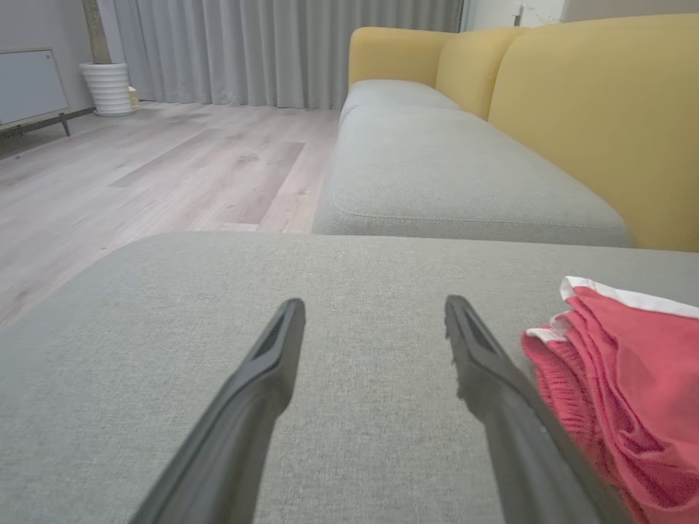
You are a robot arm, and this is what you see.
Estimate how far from the lens the yellow-backed sofa at (635, 124) is. [meters] Use a full sentence.
Answer: From the lens, the yellow-backed sofa at (635, 124) is about 0.651 m away.
Length of the straight line joining the garment at (663, 394) and the yellow-backed sofa at (635, 124), in meters? Use a full sentence.
Answer: In the real scene, the garment at (663, 394) and the yellow-backed sofa at (635, 124) are separated by 0.711 m, point to point.
Find the depth of the garment at (663, 394). [meters] Use a full sentence.
Answer: The estimated depth of the garment at (663, 394) from the camera is 0.165 m.
Is distance camera to the surface at (126, 453) smaller than 0.1 m? Write 1 for yes and 0 for no.
Answer: 0
Give an estimate of the distance between the surface at (510, 156) and the surface at (126, 453). [meters] Use a full sentence.
Answer: The distance separating the surface at (510, 156) and the surface at (126, 453) is roughly 0.852 m.
Does the camera see the surface at (641, 353) from a shorter distance than the surface at (510, 156)? Write 1 for yes and 0 for no.
Answer: 1
If I drew a straight line from the surface at (381, 391) to the surface at (227, 220), how long would it be, in meters? Use a full sentence.
Answer: From the surface at (381, 391) to the surface at (227, 220) it is 1.224 m.
Report the depth value at the surface at (273, 76). [meters] Use a full sentence.
Answer: The camera depth at the surface at (273, 76) is 3.473 m.
